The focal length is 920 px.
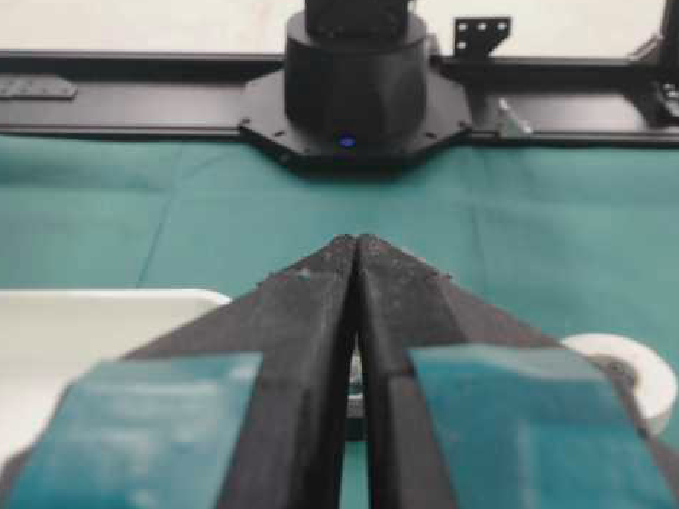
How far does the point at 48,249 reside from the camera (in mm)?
678

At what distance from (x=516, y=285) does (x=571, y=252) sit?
65mm

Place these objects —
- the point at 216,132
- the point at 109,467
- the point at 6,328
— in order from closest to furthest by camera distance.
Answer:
the point at 109,467 < the point at 6,328 < the point at 216,132

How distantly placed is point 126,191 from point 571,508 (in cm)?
70.2

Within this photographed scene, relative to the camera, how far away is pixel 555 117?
0.89 meters

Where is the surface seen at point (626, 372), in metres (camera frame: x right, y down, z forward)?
(0.171, 0.070, 0.550)

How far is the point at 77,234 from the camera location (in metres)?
0.69

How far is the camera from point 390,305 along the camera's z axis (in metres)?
0.12

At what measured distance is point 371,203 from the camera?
74.0cm

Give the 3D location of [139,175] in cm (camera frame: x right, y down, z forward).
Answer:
(-16.6, -6.6, 76.5)

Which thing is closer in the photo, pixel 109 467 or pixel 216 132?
pixel 109 467

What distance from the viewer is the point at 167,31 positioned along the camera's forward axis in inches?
123.56

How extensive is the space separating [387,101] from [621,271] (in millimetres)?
238

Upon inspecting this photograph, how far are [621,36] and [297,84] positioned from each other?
8.208 ft

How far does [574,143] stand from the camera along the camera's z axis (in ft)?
2.72

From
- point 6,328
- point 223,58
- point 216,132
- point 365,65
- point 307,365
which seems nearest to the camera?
point 307,365

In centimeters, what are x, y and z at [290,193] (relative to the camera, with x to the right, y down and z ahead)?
(-4.0, -5.0, 75.1)

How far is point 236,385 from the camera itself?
9.4 cm

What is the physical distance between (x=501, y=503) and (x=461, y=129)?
747mm

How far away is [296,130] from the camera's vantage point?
790mm

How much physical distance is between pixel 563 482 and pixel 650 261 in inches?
24.78

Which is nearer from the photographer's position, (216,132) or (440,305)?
(440,305)

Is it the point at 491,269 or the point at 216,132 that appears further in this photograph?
the point at 216,132
